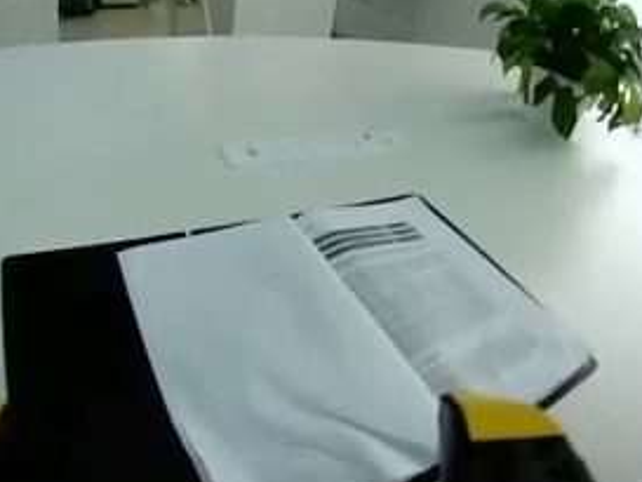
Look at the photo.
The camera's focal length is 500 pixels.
The range from the camera to the spot at (386, 24) is 3.394 m.
Of the spot at (168, 24) and the spot at (276, 52), the lower depth value goes to the spot at (276, 52).
The estimated depth of the spot at (151, 236) from the camera is 0.469 m.
Seen from the camera, the spot at (504, 422) lies at a depth of 0.095 m.
Seen from the camera, the spot at (495, 74) lies at a depth of 1.303 m.
The distance between the lens and the spot at (464, 316) is 0.451 m.
A straight line from the spot at (504, 422) to the spot at (151, 236) would be 0.428 m long.
Measured in 3D, the distance from the spot at (495, 74) to the spot at (168, 24) is 3.547 m.
